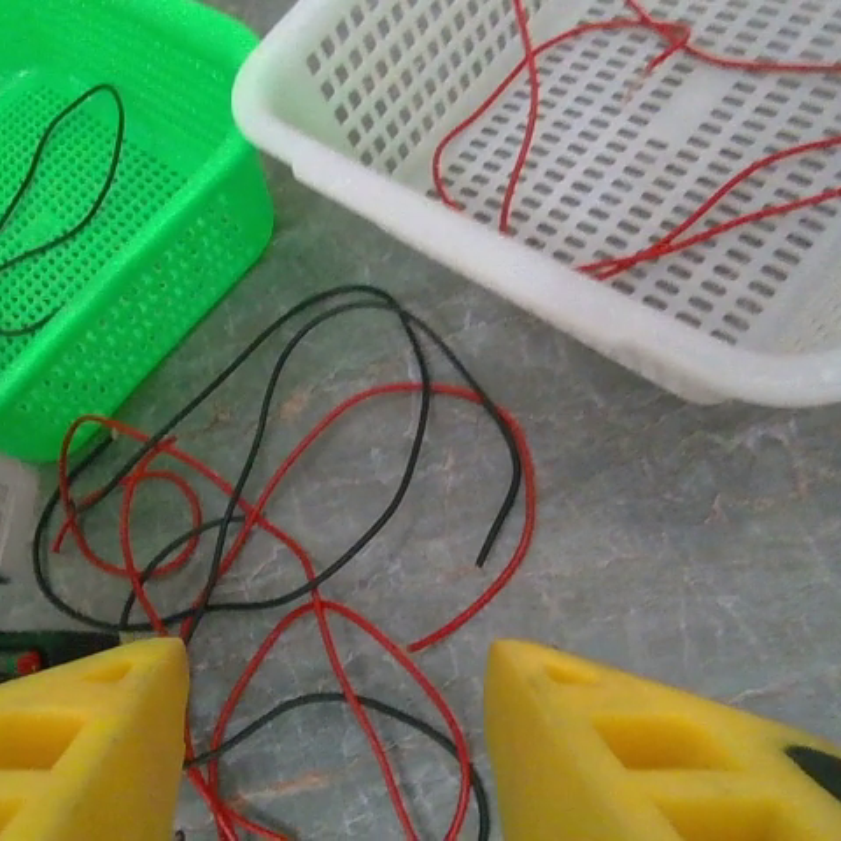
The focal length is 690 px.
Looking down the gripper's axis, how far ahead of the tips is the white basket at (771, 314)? 20.5 cm.
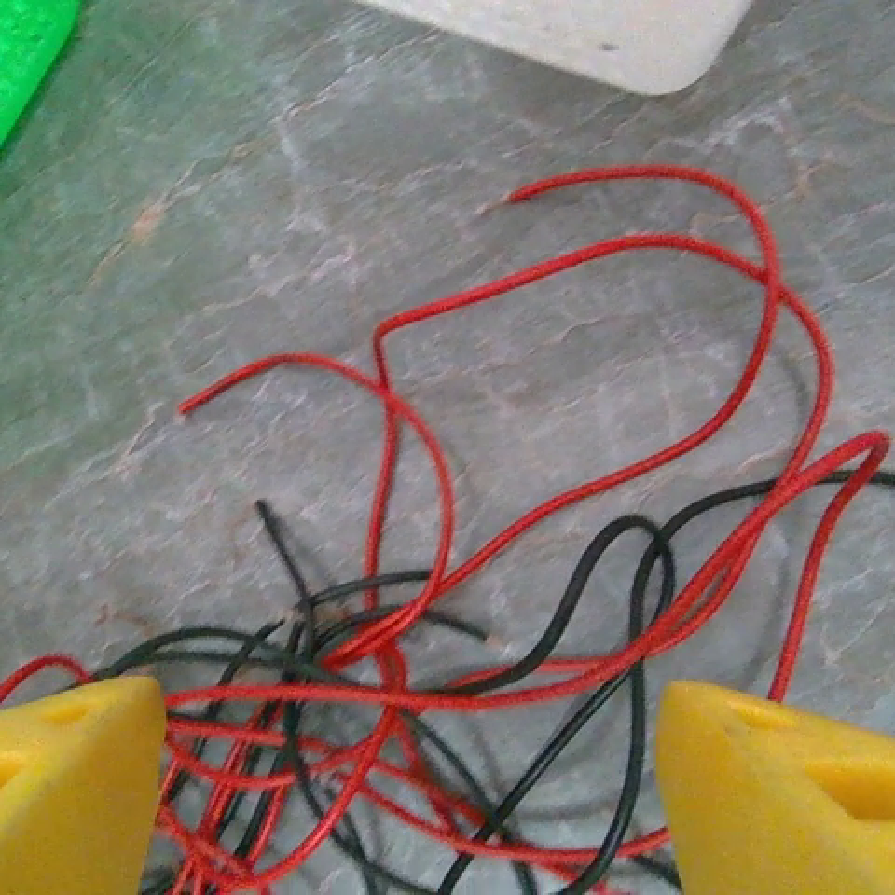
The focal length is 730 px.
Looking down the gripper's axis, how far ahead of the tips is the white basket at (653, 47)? 14.2 cm.
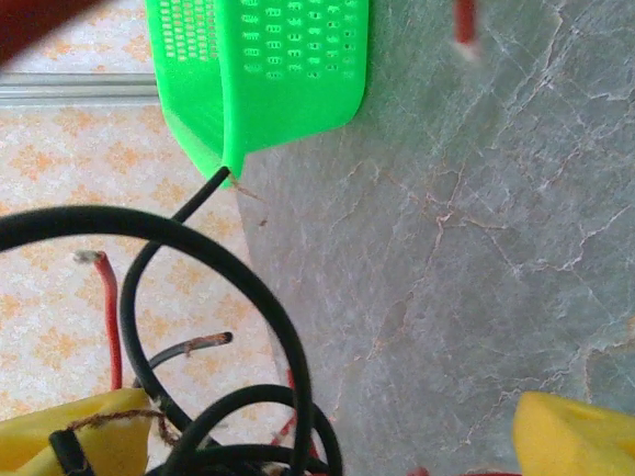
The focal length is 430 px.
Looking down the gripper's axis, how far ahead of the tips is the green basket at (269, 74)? 16.5 cm.
